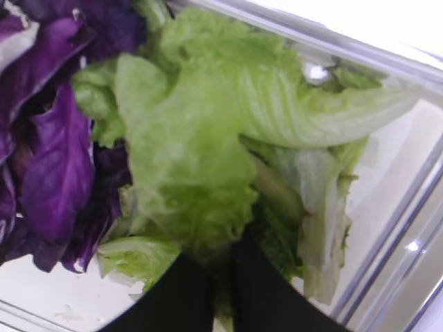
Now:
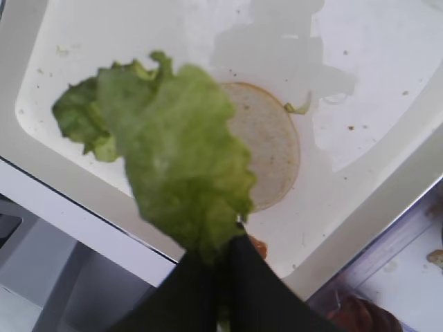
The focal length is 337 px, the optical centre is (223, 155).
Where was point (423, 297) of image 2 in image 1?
out of view
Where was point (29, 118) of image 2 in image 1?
out of view
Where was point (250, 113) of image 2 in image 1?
out of view
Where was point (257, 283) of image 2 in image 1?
on the gripper
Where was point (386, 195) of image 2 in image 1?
out of view
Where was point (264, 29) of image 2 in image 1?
out of view
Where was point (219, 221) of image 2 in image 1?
moved
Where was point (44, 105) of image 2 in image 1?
out of view
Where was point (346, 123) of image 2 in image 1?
out of view
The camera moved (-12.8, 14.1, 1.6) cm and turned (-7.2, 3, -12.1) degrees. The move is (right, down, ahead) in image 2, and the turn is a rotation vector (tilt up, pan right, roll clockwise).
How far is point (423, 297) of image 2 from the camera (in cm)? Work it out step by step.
Same point in image 1: out of view, so can't triangulate
Depth by eye ≈ 24.4 cm
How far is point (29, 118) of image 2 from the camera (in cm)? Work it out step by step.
Same point in image 1: out of view, so can't triangulate
Depth by eye ≈ 23.9 cm
